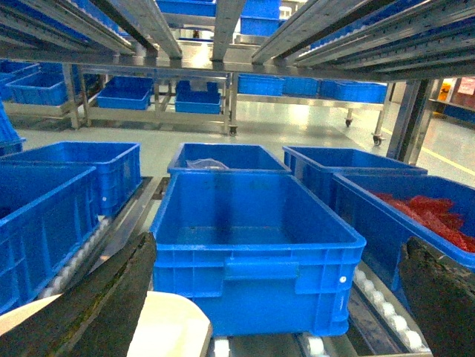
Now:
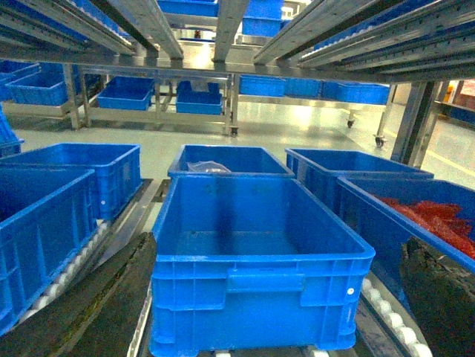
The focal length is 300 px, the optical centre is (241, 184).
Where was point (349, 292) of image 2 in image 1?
[341, 280]
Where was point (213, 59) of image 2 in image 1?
[211, 59]
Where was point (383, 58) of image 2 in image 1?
[377, 57]
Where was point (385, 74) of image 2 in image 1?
[381, 73]
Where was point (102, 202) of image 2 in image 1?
[104, 199]
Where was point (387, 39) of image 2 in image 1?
[379, 38]
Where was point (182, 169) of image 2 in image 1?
[182, 166]
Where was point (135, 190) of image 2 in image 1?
[135, 187]
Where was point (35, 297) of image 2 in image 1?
[41, 288]
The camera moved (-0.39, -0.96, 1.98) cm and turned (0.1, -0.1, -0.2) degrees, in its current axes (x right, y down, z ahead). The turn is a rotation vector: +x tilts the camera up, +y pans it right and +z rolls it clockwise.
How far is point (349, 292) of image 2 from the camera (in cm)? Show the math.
Match in image 1: (341, 280)
Lens distortion: small
Corrected for the turn = (341, 280) rotated by (-0.1, 0.1, 0.2) degrees = (341, 281)
Shift in y = 281 − 292 = -11 px
Pixels from centre = 281 − 184 = 97 px
Depth = (focal length × move down − pixels from centre × move ahead) / shift = (300 × (-0.96) − 97 × 1.98) / (-11) = (-288 − 192.06) / (-11) = -480.06 / (-11) = 43.6 cm
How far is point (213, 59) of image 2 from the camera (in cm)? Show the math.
Match in image 1: (211, 59)
Lens distortion: small
Corrected for the turn = (211, 59) rotated by (-0.1, 0.1, 0.2) degrees = (212, 60)
Shift in x = 212 − 213 = -1 px, too small to triangulate
Depth ≈ 89.9 cm
